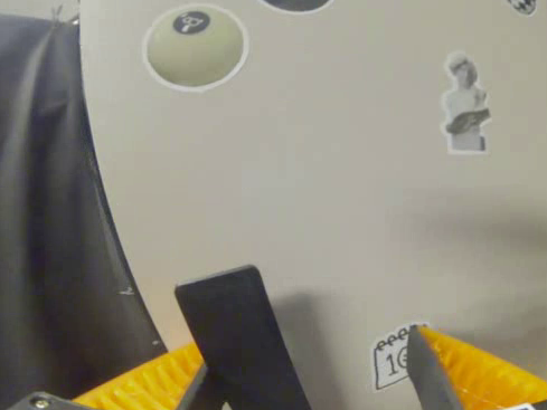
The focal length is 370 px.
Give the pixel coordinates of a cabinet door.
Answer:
(358, 156)

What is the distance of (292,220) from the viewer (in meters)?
0.14

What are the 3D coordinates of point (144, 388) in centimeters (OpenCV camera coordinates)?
(-4.3, 6.7, 9.9)

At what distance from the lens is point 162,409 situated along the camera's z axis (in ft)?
0.29

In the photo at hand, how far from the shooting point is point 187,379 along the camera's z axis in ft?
0.35

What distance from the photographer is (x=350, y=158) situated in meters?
0.15

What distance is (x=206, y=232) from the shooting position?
0.455 feet

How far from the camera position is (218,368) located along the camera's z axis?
0.390 feet

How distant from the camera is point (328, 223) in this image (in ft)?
0.49

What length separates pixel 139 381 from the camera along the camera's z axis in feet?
0.34
